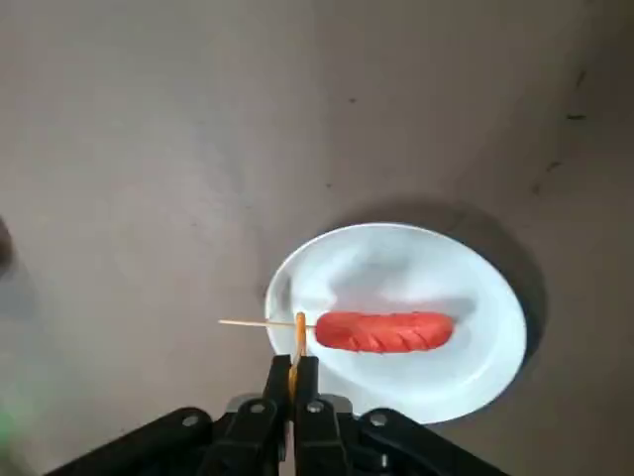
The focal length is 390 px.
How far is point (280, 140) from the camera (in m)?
0.25
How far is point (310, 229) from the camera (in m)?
0.27
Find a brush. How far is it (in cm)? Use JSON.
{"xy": [299, 342], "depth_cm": 17.8}
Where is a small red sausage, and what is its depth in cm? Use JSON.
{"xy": [384, 330], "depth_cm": 26.5}
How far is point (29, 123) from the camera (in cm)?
29.5
